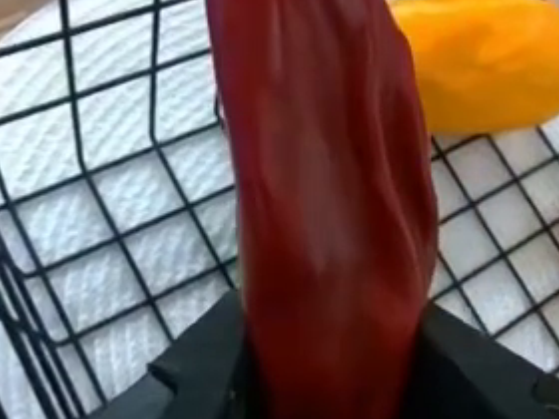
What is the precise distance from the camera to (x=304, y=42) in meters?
0.080

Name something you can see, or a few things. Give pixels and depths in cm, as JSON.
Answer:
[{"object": "dark red chili", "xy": [316, 204], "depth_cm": 8.1}]

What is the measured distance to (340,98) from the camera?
0.081 meters

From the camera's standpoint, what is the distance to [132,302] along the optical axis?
0.744 ft

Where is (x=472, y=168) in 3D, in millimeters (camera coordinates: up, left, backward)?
(19, -88, -296)

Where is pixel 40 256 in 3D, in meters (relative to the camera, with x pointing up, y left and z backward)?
(-0.016, 0.083, -0.224)

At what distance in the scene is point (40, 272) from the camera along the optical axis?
220 millimetres

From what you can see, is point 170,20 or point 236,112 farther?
point 170,20

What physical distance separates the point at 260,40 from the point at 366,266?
3.1 cm

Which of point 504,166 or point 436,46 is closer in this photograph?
point 436,46

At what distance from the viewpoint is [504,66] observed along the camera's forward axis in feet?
0.814

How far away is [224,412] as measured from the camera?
0.214ft

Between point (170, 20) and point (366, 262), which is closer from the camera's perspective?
point (366, 262)

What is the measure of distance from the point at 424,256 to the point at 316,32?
0.033 meters

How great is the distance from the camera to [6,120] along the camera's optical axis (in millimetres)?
230

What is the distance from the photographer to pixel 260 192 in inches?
3.16

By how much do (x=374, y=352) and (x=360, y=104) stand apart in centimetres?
3.2
